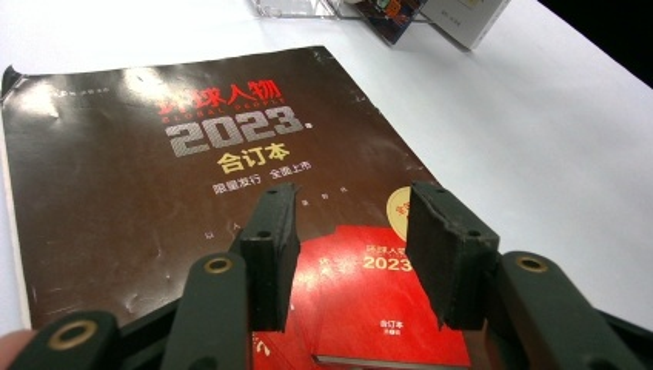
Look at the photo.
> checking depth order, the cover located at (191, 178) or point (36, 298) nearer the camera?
point (36, 298)
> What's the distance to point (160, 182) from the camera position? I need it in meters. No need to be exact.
0.17 m
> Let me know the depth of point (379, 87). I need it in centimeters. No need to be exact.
27 cm
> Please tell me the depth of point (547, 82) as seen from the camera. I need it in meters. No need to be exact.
0.36 m
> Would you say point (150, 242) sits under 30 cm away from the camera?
yes
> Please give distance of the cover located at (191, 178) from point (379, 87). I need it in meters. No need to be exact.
0.17 m
